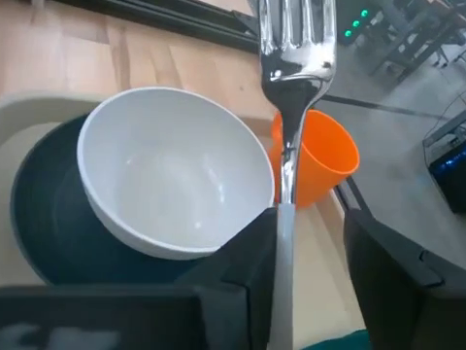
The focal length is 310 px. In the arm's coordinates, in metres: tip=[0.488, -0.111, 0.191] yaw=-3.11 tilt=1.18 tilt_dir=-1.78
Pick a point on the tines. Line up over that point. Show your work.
Tines: at (308, 35)
Where the gripper would land: below the image
Error right in the image ≈ -0.025 m
Error up in the image ≈ 0.047 m
Image right, in the arm's axes = (cos(yaw), sin(yaw)) = (cos(-3.11), sin(-3.11)) = (-1.000, -0.032)
Image up, in the arm's axes = (-sin(yaw), cos(yaw)) = (0.032, -1.000)
Move = error right · image right + error up · image up = -0.025 · (-1.000, -0.032) + 0.047 · (0.032, -1.000) = (0.027, -0.046) m
Target = tip + move = (0.488, -0.111) + (0.027, -0.046) = (0.515, -0.157) m
Distance to move = √(0.027² + (-0.046)²) = 0.053 m
Lined up to begin with (within 0.02 m)? 0.053 ≥ 0.02, so no
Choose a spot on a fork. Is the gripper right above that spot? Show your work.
Fork: at (297, 58)
Where the gripper would land: below the image
Error right in the image ≈ -0.025 m
Error up in the image ≈ 0.041 m
Image right, in the arm's axes = (cos(yaw), sin(yaw)) = (cos(-3.11), sin(-3.11)) = (-1.000, -0.032)
Image up, in the arm's axes = (-sin(yaw), cos(yaw)) = (0.032, -1.000)
Move = error right · image right + error up · image up = -0.025 · (-1.000, -0.032) + 0.041 · (0.032, -1.000) = (0.026, -0.040) m
Target = tip + move = (0.488, -0.111) + (0.026, -0.040) = (0.514, -0.151) m
Distance to move = √(0.026² + (-0.040)²) = 0.048 m
Lined up (within 0.02 m)? 0.048 ≥ 0.02, so no
